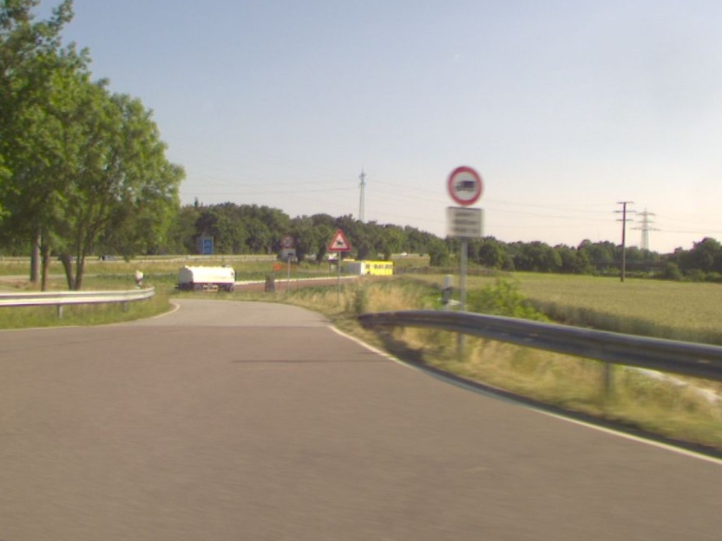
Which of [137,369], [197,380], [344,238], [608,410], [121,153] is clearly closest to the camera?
[608,410]

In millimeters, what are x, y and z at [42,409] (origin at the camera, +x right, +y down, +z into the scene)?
(-3065, 1294, 8025)

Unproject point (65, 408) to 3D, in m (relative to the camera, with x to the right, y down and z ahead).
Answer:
(-2.85, 1.29, 8.06)

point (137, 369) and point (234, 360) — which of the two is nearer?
point (137, 369)

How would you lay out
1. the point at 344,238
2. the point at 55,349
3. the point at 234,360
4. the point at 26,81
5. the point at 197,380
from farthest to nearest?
1. the point at 344,238
2. the point at 26,81
3. the point at 55,349
4. the point at 234,360
5. the point at 197,380

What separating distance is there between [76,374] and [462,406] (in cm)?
491

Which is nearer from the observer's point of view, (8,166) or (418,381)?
(418,381)

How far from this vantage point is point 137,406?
8.37 metres

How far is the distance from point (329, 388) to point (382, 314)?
8836mm

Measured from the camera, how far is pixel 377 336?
16160mm

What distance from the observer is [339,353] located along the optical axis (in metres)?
13.6

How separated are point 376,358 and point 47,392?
5339mm

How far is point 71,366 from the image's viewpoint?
1129 centimetres

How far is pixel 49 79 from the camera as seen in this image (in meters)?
20.4

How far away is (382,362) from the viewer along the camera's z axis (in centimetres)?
1238

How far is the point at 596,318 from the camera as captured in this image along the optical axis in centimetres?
5573

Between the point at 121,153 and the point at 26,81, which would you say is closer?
the point at 26,81

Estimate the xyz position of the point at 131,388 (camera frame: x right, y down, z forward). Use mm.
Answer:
(-2571, 1279, 9410)

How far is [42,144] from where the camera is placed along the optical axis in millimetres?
21128

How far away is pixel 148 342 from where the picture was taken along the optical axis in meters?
14.9

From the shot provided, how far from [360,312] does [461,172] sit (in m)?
9.98

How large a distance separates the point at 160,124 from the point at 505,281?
20.1 m

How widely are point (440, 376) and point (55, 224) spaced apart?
966 inches
